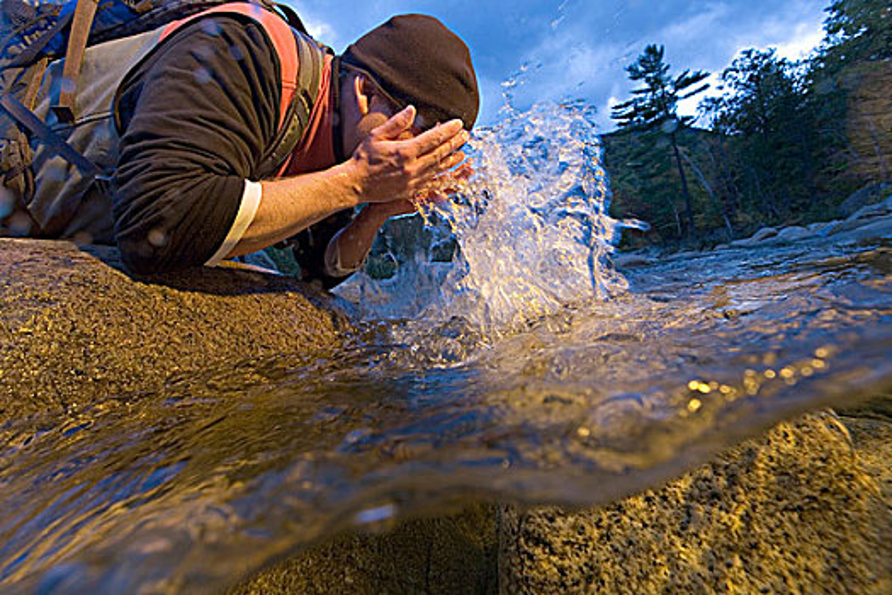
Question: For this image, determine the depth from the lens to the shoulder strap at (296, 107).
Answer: From the lens, the shoulder strap at (296, 107) is about 28.9 in away.

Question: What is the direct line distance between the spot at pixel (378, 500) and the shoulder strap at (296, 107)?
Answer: From the spot at pixel (378, 500) to the shoulder strap at (296, 107) it is 23.5 in.

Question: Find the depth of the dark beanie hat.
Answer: The camera is separated from the dark beanie hat by 30.7 in.

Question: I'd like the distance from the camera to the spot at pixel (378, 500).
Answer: Seen from the camera, the spot at pixel (378, 500) lies at a depth of 14.5 in.

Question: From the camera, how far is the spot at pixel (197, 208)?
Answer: In camera coordinates, the spot at pixel (197, 208) has a depth of 23.7 in.

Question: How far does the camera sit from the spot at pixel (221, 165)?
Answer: The spot at pixel (221, 165) appears at a camera distance of 25.1 in.

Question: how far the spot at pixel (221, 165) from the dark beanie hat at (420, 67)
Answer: The real-world distance between the spot at pixel (221, 165) and the dark beanie hat at (420, 67) is approximately 13.8 in.

